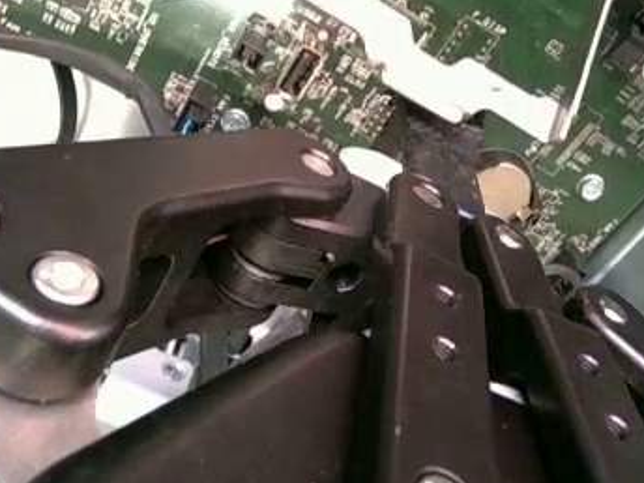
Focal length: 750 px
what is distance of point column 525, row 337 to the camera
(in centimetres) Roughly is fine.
about 10 cm

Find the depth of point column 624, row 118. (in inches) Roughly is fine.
about 8 in

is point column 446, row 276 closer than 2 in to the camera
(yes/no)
no

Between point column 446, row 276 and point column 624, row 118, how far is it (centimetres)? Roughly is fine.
about 12 cm

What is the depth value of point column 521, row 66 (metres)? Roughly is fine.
about 0.19 m

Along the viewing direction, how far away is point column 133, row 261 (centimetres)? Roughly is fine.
about 8 cm

